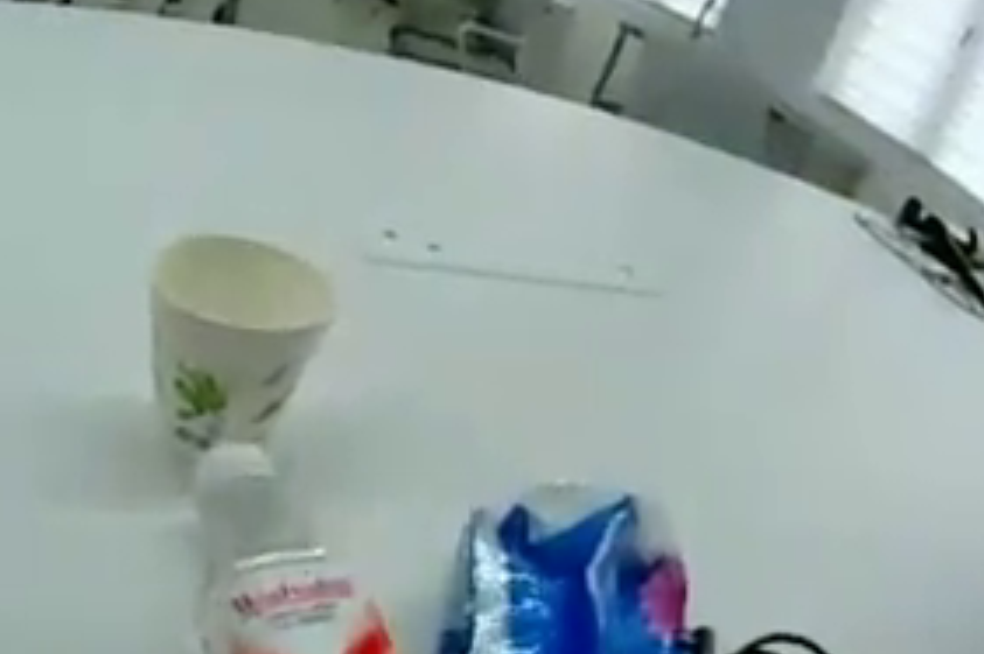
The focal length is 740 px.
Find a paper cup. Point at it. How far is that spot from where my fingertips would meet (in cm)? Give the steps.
Where the fingertips would meet: at (371, 640), depth ≈ 12.4 cm
Paper cup: at (239, 379), depth ≈ 27.8 cm
Forward = object depth - fingertip depth = 27.8 - 12.4 = 15.4 cm
Right of the fingertips ≈ -5.3 cm
Down from the fingertips ≈ -4.1 cm
Distance = √(forward² + right² + down²) = √(15.4² + (-5.3)² + (-4.1)²) = 16.8 cm
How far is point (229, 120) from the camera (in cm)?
64.5
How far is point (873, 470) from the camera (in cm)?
49.4
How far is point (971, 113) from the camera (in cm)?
193.4
